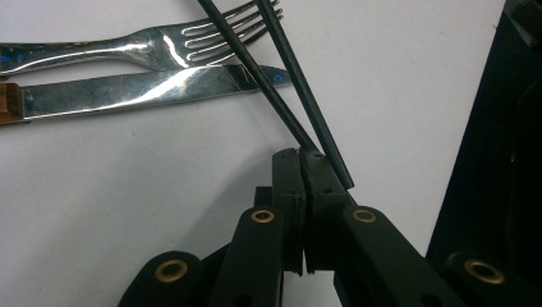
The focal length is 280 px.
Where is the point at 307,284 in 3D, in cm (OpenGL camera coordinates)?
(1.4, -5.1, -10.7)

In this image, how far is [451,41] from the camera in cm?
16.7

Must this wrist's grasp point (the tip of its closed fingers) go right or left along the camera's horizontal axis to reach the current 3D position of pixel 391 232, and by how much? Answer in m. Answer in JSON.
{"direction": "right", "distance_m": 0.017}

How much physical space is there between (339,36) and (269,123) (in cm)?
6.6

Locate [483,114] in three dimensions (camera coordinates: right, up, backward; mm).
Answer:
(118, 22, -153)

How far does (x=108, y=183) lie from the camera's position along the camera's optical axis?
0.329 feet

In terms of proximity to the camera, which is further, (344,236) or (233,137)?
(233,137)

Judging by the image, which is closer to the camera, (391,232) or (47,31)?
(391,232)

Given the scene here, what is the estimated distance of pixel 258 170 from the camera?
11.5 cm

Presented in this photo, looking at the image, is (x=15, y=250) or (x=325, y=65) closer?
(x=15, y=250)

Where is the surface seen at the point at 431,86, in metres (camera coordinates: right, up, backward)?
(0.089, 0.037, -0.152)

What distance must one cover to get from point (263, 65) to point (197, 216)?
7.2cm

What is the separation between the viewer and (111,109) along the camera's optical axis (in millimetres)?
103

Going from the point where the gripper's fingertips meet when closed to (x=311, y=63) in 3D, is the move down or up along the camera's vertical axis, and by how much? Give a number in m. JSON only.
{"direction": "up", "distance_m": 0.052}

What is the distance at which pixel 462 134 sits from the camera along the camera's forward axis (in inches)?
5.83

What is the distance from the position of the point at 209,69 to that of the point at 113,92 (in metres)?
0.04

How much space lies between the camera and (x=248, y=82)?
0.12 meters

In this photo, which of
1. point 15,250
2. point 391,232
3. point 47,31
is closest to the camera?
point 391,232

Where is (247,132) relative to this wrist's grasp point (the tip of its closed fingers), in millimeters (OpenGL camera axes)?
(-20, 16, -5)

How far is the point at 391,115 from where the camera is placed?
140 millimetres

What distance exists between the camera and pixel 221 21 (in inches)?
4.42

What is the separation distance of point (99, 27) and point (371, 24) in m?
0.14

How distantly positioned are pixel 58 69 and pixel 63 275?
0.07 m

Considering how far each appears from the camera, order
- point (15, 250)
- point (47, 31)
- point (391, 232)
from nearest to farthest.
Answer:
point (391, 232) < point (15, 250) < point (47, 31)

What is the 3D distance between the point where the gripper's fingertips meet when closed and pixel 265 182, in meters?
0.01

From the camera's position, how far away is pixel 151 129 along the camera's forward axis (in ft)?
0.36
